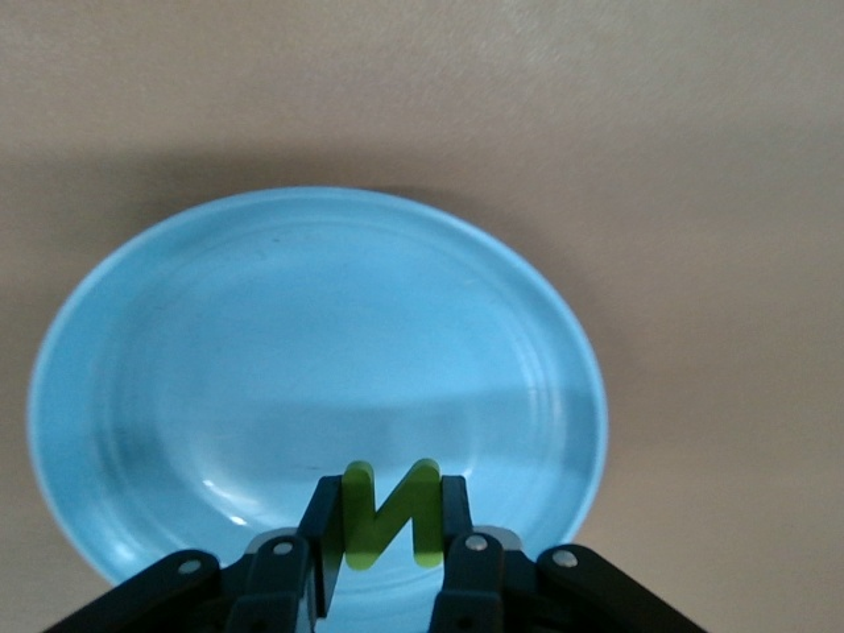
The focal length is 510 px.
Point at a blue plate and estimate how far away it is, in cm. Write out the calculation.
Position in the image: (277, 336)
Edge pixels: (31, 396), (595, 360)
Span in the image = sqrt((595 - 31)^2 + (396 - 360)^2) = 565 px
Actual span ≈ 18.3 cm
Depth = focal length * actual span / span in the image = 510 * 18.3 / 565 = 16.5 cm
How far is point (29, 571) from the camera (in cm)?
22.3
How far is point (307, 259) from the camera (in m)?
0.172
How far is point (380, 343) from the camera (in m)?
0.187
